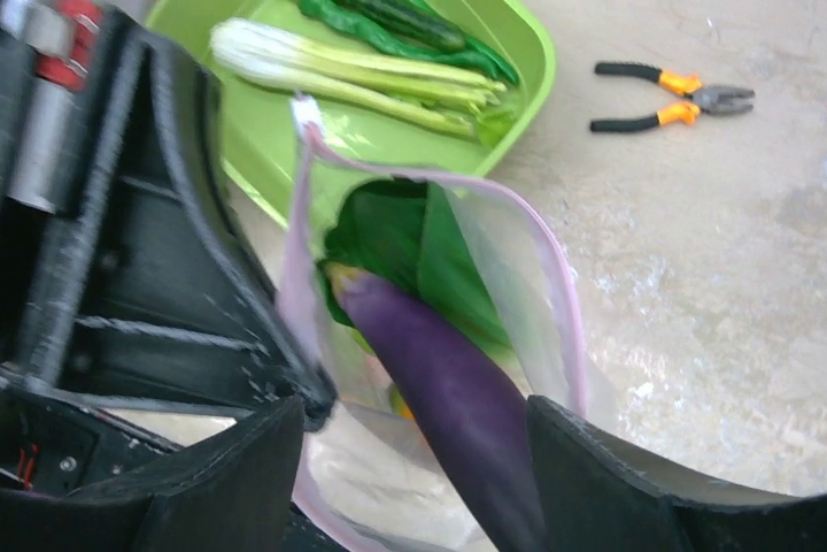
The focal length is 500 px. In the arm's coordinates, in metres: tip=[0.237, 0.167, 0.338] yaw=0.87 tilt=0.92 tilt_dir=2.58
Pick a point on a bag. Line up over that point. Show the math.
Bag: at (484, 292)
Spot straight below the gripper: (431, 398)
Offset right in the picture ≈ 0.020 m
Offset up in the picture ≈ 0.042 m
Picture right, in the arm's axes = (cos(yaw), sin(yaw)) = (cos(0.87), sin(0.87)) = (0.645, 0.764)
Picture up, in the arm's axes = (-sin(yaw), cos(yaw)) = (-0.764, 0.645)
Move = offset right × picture right + offset up × picture up = 0.020 × (0.645, 0.764) + 0.042 × (-0.764, 0.645) = (-0.019, 0.042) m
Target = tip + move = (0.237, 0.167) + (-0.019, 0.042) = (0.218, 0.209) m
Distance to move = √((-0.019)² + 0.042²) = 0.046 m
Lined up already (within 0.02 m)? 0.046 ≥ 0.02, so no
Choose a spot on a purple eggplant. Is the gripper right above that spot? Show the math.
Purple eggplant: at (463, 397)
Spot straight below the gripper: (431, 398)
Offset right in the picture ≈ 0.012 m
Offset up in the picture ≈ 0.001 m
Picture right, in the arm's axes = (cos(yaw), sin(yaw)) = (cos(0.87), sin(0.87)) = (0.645, 0.764)
Picture up, in the arm's axes = (-sin(yaw), cos(yaw)) = (-0.764, 0.645)
Move = offset right × picture right + offset up × picture up = 0.012 × (0.645, 0.764) + 0.001 × (-0.764, 0.645) = (0.007, 0.010) m
Target = tip + move = (0.237, 0.167) + (0.007, 0.010) = (0.244, 0.177) m
Distance to move = √(0.007² + 0.010²) = 0.012 m
Lined up (within 0.02 m)? 0.012 < 0.02, so yes
